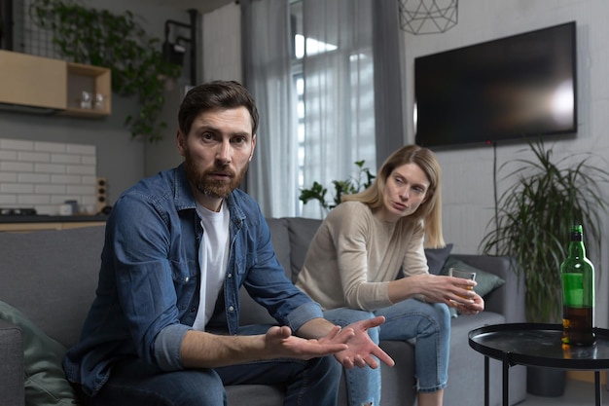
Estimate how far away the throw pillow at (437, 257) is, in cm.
277.3
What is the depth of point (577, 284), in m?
1.613
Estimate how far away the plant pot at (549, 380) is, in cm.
274.8
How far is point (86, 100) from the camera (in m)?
4.824
